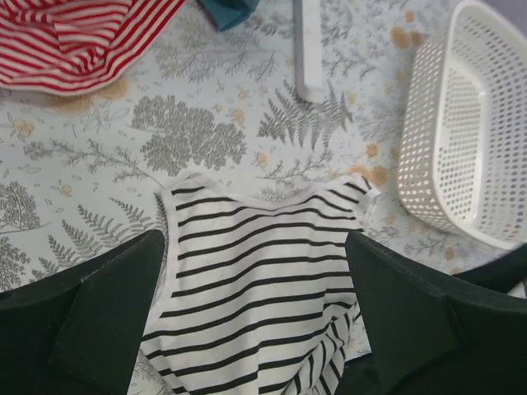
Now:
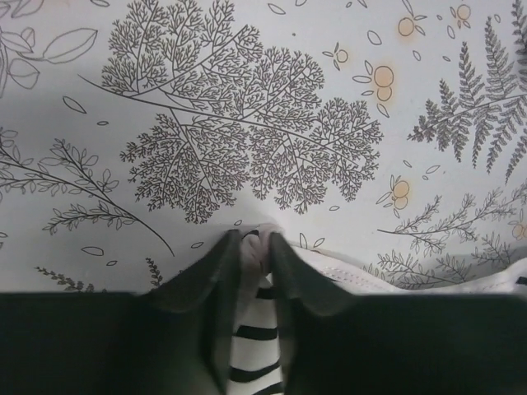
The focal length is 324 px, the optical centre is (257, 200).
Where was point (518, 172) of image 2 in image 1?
[317, 147]
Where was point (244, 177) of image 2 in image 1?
[189, 156]
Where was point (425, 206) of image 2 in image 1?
[276, 165]
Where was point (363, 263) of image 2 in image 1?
[254, 193]
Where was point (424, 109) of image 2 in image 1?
[260, 124]
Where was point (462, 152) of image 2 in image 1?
[285, 140]
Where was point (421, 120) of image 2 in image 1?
[260, 128]
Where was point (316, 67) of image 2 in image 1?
[210, 113]
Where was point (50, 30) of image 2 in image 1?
[114, 110]
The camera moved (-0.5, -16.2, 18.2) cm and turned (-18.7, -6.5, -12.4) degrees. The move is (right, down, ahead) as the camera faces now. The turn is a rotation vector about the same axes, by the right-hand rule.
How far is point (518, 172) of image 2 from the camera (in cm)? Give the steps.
Match in image 1: (317, 147)
Lens distortion: small
Corrected for the turn = (317, 147) rotated by (18.7, 6.5, 12.4) degrees = (389, 46)
Parallax in x = 389 − 518 = -129 px
Pixels from centre = 389 − 257 = 132 px
Depth = (focal length × move right − pixels from centre × move ahead) / parallax = (324 × (-0.5) − 132 × 18.2) / (-129) = (-162 − 2402.4) / (-129) = -2564.4 / (-129) = 19.9 cm
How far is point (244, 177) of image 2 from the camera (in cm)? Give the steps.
Match in image 1: (189, 156)
Lens distortion: small
Corrected for the turn = (189, 156) rotated by (18.7, 6.5, 12.4) degrees = (245, 30)
Parallax in y = 30 − 177 = -147 px
Pixels from centre = 30 − 200 = -170 px
Depth = (focal length × move down − pixels from centre × move ahead) / parallax = (324 × (-16.2) − (-170) × 18.2) / (-147) = (-5248.8 − (-3094)) / (-147) = -2154.8 / (-147) = 14.7 cm
